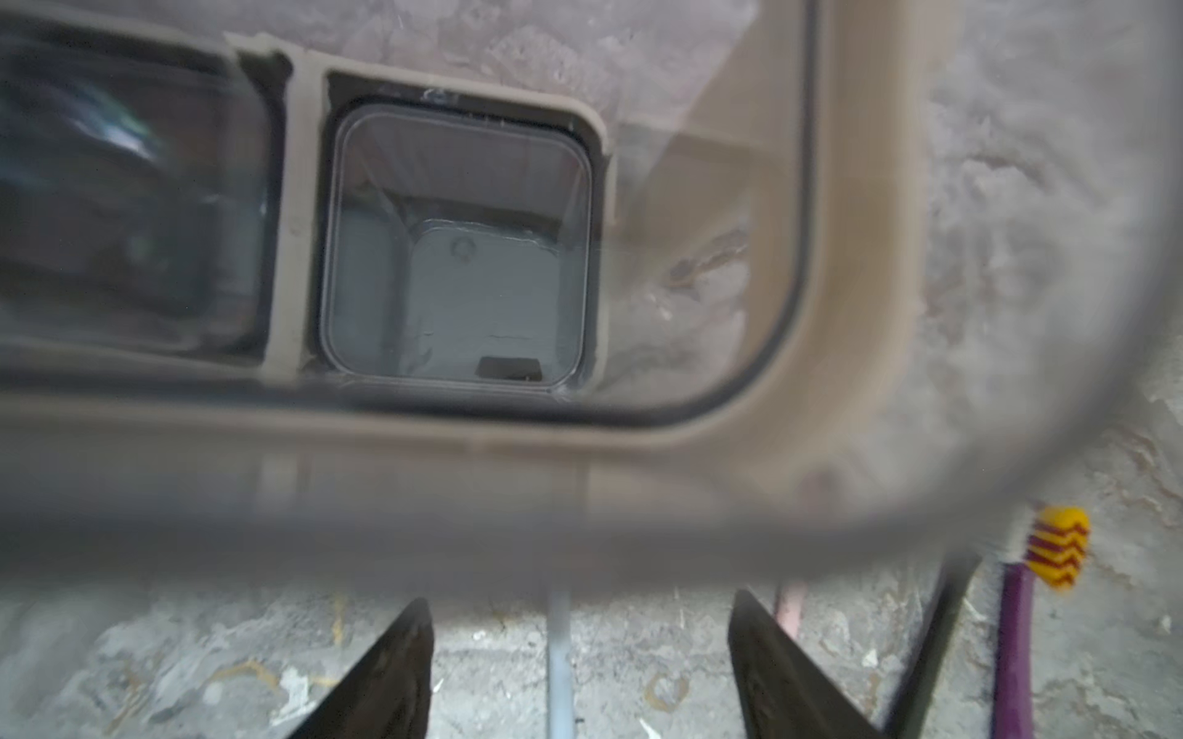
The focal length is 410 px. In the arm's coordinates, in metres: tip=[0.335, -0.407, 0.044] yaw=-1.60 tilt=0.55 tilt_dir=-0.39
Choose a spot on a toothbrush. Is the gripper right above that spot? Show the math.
Toothbrush: at (1057, 542)
Going straight down, the gripper lands at: (562, 565)
Error right in the picture ≈ 0.165 m
Error up in the picture ≈ 0.001 m
Picture right, in the arm's axes = (cos(yaw), sin(yaw)) = (cos(-1.60), sin(-1.60)) = (-0.029, -1.000)
Picture up, in the arm's axes = (-sin(yaw), cos(yaw)) = (1.000, -0.029)
Move = error right × picture right + error up × picture up = 0.165 × (-0.029, -1.000) + 0.001 × (1.000, -0.029) = (-0.004, -0.165) m
Target = tip + move = (0.335, -0.407) + (-0.004, -0.165) = (0.331, -0.572) m
Distance to move = √((-0.004)² + (-0.165)²) = 0.165 m
Lined up (within 0.02 m)? 0.165 ≥ 0.02, so no
